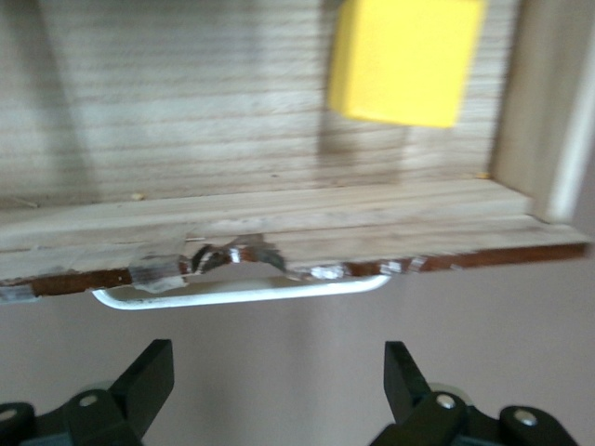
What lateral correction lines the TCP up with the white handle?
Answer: 1.6 in left
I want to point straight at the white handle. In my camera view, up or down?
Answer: up
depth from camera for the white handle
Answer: 7.7 in
